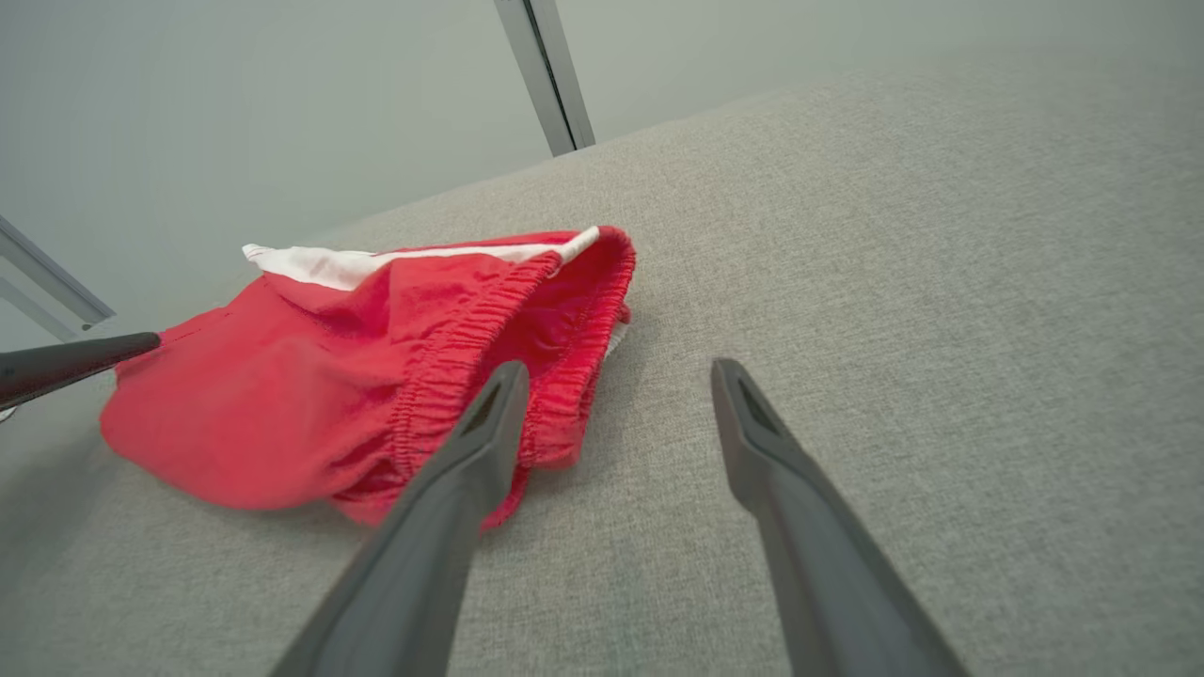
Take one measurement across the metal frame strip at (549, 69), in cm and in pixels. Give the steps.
True size ≈ 7.6 cm
Edge pixels: (523, 79), (572, 62)
Apparent size = √((572 − 523)² + (79 − 62)²) = 52 px
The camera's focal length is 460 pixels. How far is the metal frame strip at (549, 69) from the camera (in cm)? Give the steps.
Distance = focal length × true size / apparent size = 460 × 7.6 / 52 = 67.2 cm
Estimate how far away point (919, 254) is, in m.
0.189
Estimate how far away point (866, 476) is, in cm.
13.7
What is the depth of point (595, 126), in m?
0.715
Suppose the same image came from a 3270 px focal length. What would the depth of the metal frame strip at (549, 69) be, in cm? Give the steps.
Distance = focal length × true size / apparent size = 3270 × 7.6 / 52 = 477.9 cm
